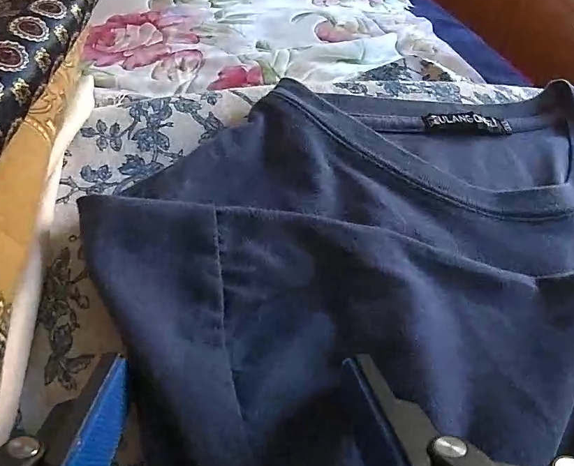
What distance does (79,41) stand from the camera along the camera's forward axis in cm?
18.4

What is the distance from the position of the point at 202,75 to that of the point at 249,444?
70.5 centimetres

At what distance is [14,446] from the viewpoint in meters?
0.06

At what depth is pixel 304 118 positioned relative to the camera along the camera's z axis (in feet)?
0.61

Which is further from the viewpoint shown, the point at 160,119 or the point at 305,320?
the point at 160,119

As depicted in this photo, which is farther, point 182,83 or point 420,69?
point 182,83

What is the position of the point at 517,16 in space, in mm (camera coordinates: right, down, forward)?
(886, -814, 1301)

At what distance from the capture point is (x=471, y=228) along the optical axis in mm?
168

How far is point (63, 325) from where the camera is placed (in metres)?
0.13

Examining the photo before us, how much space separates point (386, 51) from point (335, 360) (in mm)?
862

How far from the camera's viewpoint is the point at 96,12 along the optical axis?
0.87 m

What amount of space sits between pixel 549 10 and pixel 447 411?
1595mm

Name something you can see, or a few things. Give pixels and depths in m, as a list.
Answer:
- rose-print cover (227, 26): 0.859 m

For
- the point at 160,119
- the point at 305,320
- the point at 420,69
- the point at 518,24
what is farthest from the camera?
the point at 518,24

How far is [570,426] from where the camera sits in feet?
0.38

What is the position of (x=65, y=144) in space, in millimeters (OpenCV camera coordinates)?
(-97, -41, 169)

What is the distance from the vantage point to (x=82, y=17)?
0.15 m

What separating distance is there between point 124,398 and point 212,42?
2.733 feet
